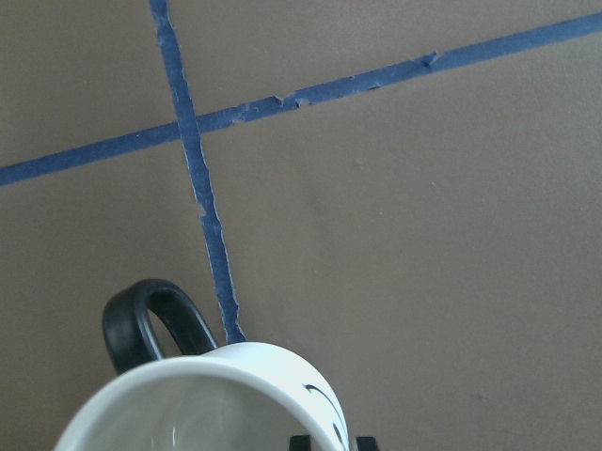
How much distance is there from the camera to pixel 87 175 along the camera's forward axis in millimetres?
227

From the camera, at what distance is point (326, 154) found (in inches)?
8.78

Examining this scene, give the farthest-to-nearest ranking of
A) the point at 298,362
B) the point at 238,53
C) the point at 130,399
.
the point at 238,53, the point at 298,362, the point at 130,399

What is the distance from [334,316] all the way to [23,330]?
156 mm

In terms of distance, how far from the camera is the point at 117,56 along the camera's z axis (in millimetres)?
233

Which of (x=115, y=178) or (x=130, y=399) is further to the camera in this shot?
(x=115, y=178)

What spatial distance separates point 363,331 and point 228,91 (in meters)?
0.14

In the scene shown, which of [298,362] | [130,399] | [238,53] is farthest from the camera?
[238,53]

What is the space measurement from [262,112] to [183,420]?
150 mm

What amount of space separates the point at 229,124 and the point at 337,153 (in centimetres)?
5.8

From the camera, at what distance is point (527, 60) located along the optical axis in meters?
0.22

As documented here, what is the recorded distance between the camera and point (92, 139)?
22.9 centimetres

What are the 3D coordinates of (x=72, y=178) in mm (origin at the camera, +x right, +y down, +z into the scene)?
(-119, -26, 227)

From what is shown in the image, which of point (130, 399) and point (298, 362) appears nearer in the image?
point (130, 399)

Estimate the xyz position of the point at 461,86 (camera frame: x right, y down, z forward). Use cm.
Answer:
(8.2, -7.2, 22.4)

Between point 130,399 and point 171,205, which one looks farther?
point 171,205

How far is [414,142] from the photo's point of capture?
0.22m

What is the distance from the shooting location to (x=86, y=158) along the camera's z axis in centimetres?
22.8

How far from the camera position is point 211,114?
228 millimetres

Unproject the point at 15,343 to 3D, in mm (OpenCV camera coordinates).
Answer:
(-144, 58, 219)

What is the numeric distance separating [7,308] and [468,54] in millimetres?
269

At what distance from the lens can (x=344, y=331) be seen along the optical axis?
213mm

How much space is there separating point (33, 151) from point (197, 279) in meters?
0.11
